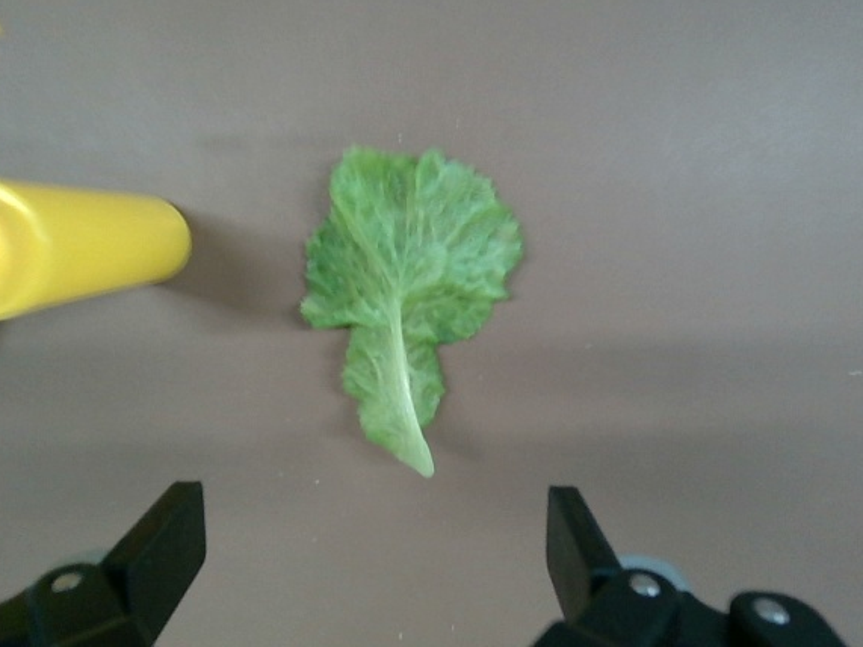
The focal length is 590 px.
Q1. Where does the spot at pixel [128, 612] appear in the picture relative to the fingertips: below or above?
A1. Below.

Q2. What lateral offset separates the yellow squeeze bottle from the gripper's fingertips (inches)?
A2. Left: 4.6 inches.

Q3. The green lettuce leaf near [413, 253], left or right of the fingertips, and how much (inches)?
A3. Right: 0.4 inches.

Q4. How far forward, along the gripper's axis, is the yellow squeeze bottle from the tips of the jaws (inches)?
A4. 1.2 inches.

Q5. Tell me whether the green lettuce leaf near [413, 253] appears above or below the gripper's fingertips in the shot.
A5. Above.

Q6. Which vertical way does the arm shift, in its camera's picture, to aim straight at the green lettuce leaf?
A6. Up.

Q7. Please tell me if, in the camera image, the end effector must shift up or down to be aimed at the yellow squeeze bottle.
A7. Up.

